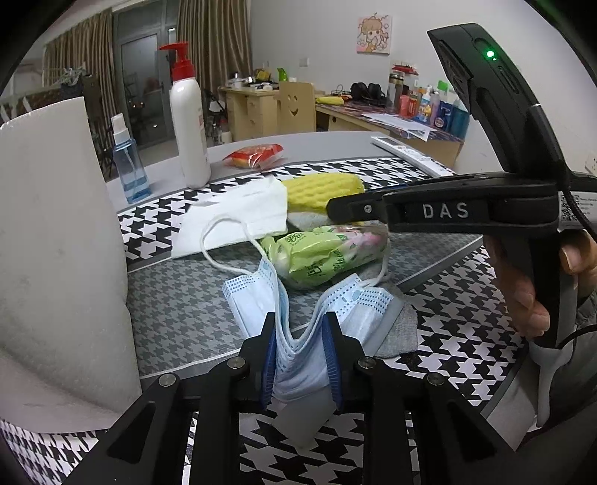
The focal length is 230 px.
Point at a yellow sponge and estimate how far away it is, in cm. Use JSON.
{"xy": [309, 192], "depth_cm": 17.4}
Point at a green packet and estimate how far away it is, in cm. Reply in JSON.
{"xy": [305, 258], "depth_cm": 13.8}
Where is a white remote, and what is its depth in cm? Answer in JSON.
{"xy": [424, 162], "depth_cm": 34.2}
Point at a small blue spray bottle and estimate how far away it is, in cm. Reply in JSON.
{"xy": [131, 172], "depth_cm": 23.0}
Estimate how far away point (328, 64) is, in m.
1.329
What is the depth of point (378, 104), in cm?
97.9
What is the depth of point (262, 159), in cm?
29.3
